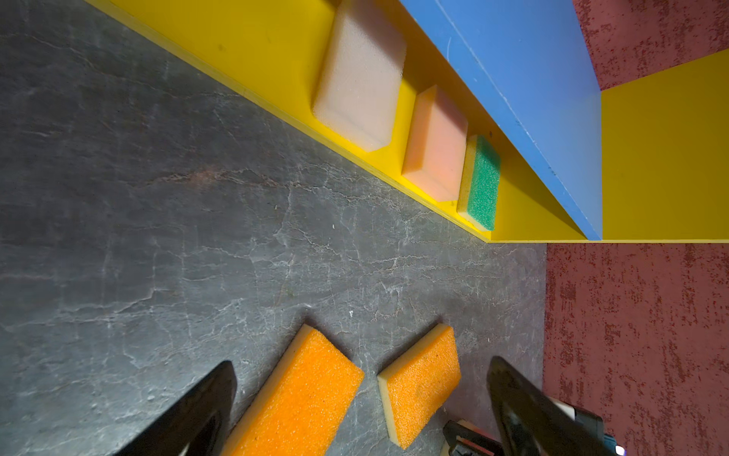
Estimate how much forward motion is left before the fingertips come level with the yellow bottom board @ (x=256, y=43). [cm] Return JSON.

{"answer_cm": 16.5}

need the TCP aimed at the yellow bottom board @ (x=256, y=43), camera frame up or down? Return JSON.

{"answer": "up"}

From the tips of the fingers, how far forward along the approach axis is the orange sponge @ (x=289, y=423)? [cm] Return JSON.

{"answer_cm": 4.5}

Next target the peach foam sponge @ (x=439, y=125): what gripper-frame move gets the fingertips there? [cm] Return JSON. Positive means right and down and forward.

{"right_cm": 8.8, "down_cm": -5.3, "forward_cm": 23.6}

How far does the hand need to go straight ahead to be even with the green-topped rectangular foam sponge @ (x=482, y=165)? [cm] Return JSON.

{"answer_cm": 29.6}

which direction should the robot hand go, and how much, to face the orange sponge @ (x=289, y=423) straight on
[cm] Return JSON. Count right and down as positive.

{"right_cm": -5.0, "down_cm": 11.3}

